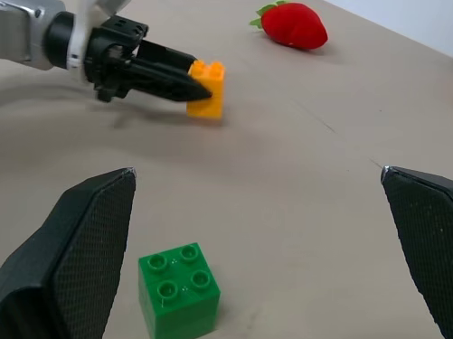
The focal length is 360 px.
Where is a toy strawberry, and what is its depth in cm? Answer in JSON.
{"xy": [295, 24], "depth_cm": 49.5}
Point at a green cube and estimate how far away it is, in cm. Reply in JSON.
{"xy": [177, 295], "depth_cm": 15.3}
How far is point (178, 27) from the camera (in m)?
0.52
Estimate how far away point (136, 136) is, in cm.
30.1
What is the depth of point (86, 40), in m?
0.28
